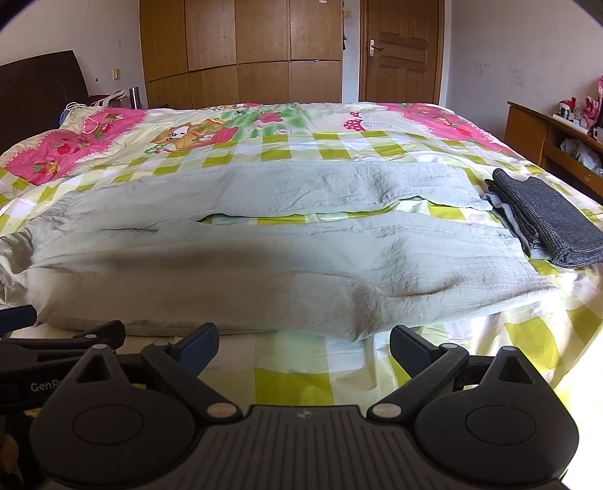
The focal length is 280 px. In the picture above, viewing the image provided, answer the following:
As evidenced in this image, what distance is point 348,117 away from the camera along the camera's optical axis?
745mm

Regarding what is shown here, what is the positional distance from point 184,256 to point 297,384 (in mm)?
159

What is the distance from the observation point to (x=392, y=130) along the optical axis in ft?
2.066

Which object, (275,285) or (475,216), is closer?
(275,285)

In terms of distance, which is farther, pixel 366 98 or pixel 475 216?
pixel 366 98

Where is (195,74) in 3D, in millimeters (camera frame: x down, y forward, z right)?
(-1531, 1800, -889)

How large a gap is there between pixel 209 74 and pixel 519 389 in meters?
2.486

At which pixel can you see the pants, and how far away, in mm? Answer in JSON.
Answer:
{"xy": [263, 264], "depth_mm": 249}

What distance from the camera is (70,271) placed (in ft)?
0.824

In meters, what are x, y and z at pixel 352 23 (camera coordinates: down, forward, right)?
(-2.292, 1.957, 0.470)

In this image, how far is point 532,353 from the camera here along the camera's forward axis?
0.544 ft

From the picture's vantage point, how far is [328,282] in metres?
0.247

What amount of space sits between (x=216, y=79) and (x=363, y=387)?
7.913 ft

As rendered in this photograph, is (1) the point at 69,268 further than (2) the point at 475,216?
No

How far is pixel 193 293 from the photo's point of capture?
217 millimetres

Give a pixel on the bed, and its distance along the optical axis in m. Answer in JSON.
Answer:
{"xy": [294, 380], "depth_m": 0.177}

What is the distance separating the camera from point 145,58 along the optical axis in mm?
1632

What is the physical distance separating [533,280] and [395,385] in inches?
7.89

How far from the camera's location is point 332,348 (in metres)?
0.199
